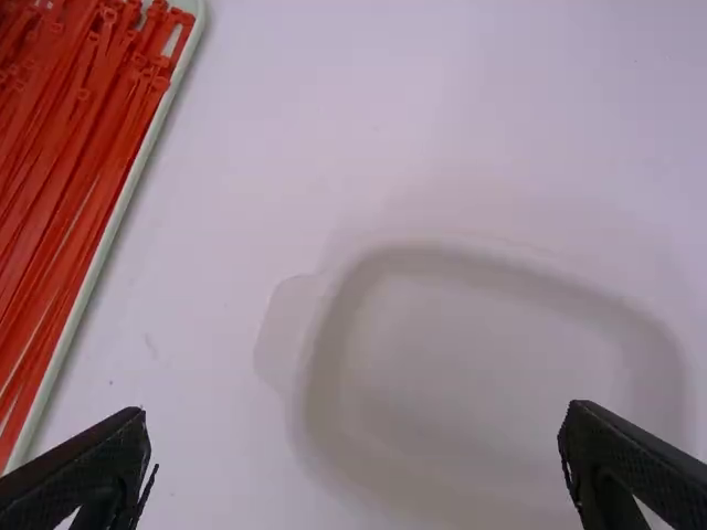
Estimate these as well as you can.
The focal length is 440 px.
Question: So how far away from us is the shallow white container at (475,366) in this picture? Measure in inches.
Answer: 9.8 in

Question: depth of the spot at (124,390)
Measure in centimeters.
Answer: 26.6 cm

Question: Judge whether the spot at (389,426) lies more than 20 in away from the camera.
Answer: no

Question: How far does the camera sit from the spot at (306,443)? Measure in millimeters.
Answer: 218 mm

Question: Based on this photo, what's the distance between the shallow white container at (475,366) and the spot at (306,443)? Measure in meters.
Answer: 0.104 m

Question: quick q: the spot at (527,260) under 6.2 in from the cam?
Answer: no

